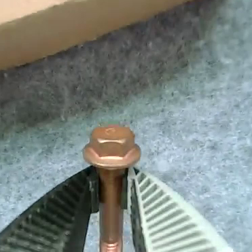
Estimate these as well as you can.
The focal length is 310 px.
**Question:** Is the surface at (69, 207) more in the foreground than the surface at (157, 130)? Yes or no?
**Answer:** Yes

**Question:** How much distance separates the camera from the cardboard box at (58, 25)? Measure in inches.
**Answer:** 4.6

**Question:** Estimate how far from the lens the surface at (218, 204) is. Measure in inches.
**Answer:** 6.7

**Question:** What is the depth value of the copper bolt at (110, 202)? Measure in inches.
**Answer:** 4.5

